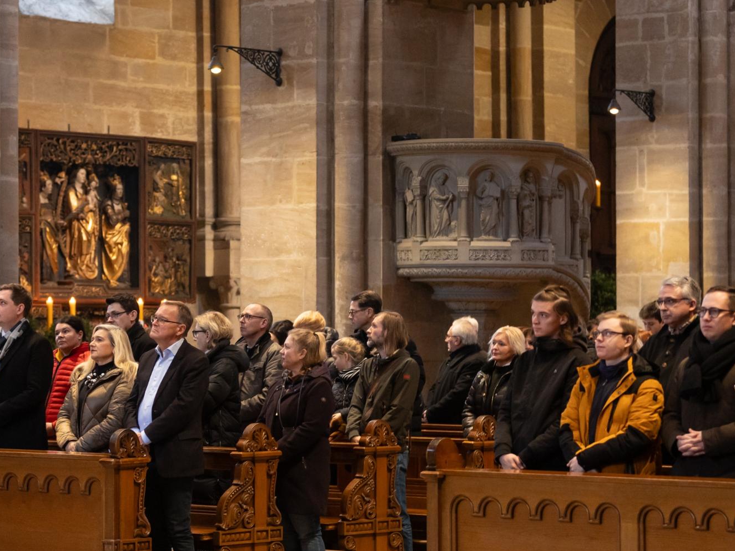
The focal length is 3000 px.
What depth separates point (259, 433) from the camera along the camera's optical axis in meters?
14.9

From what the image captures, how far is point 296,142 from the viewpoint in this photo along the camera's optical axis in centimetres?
2397

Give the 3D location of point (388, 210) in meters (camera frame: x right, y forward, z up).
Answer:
(0.17, 23.78, 0.52)

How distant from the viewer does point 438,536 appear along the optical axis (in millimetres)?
12913

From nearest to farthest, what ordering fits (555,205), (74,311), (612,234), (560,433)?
(560,433) < (555,205) < (74,311) < (612,234)

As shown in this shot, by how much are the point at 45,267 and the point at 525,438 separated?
18.0 m

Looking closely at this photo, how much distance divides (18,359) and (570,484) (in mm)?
3939

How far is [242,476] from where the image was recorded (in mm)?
15016

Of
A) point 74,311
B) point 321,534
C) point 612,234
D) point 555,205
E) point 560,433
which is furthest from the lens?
point 612,234

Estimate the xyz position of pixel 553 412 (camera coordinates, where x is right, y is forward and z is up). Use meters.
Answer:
(0.80, 12.94, -0.59)

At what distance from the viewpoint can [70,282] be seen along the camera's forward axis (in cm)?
3071

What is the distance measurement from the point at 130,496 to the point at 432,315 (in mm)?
9988

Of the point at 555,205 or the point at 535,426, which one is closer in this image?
the point at 535,426

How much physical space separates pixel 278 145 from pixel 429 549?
1140cm

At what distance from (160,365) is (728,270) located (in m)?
15.1

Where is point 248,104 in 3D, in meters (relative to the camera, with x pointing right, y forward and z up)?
(-0.97, 24.48, 1.40)

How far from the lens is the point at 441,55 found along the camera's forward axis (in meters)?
24.5

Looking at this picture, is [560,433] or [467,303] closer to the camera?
[560,433]

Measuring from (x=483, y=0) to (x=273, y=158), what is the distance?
2132 mm

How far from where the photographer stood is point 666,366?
13.1 meters

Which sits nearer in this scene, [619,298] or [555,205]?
[555,205]

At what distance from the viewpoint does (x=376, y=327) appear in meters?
16.3

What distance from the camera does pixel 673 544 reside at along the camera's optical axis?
11.7 meters
